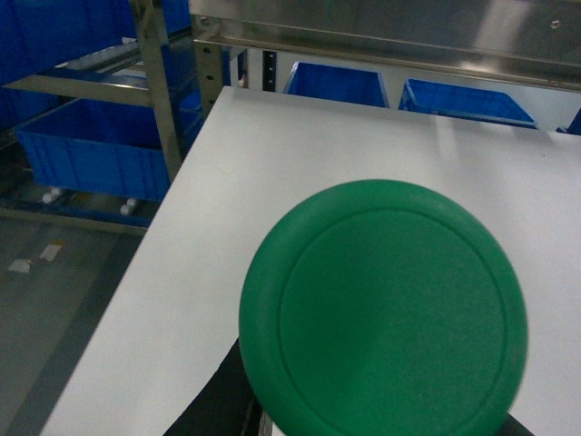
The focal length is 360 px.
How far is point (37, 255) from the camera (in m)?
1.22
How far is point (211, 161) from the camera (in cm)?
45.3
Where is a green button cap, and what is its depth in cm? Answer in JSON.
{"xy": [386, 308], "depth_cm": 6.6}
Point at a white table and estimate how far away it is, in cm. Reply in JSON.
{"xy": [300, 145], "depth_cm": 48.7}
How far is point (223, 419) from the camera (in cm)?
6.2
